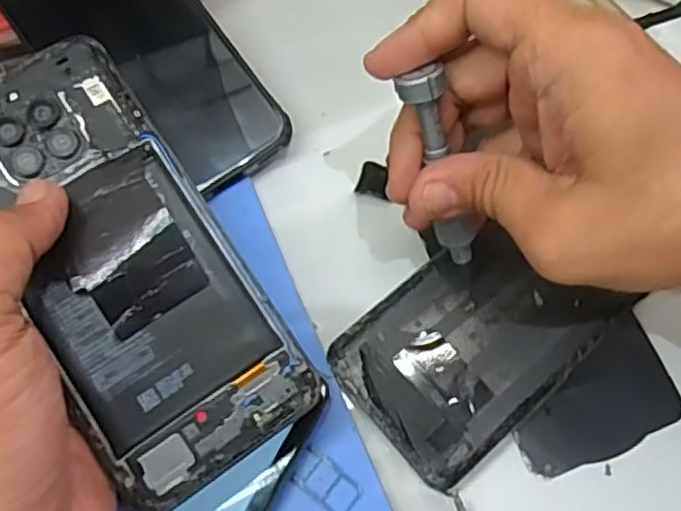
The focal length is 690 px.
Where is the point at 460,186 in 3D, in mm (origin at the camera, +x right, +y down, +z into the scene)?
(42, -24, 239)

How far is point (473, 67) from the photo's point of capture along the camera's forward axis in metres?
0.23

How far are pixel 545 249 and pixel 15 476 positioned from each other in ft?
0.52

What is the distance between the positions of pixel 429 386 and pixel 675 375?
0.353 feet

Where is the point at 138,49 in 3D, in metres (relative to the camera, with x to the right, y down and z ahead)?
(-0.093, -0.095, 0.318)

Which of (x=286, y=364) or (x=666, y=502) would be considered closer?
(x=286, y=364)

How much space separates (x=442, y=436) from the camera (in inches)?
11.00

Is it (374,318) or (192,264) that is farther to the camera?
(374,318)

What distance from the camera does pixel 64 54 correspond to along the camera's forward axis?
0.828 ft

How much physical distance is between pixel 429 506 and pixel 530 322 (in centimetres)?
8.5

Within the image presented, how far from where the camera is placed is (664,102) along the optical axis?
194mm

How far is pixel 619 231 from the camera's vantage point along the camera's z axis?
0.20 metres

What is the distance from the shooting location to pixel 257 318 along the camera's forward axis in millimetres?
250

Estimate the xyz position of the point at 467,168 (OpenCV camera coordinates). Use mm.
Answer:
(44, -31, 237)

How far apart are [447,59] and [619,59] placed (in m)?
0.06

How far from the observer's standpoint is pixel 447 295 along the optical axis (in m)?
0.30

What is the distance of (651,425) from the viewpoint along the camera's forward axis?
0.944 feet

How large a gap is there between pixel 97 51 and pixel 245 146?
8.1 centimetres

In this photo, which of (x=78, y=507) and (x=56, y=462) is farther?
(x=78, y=507)

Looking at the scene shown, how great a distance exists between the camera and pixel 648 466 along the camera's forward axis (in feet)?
0.92

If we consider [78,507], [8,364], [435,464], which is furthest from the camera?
[435,464]

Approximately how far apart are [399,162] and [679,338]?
151 millimetres

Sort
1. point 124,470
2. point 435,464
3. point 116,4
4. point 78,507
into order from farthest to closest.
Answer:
point 116,4, point 435,464, point 124,470, point 78,507
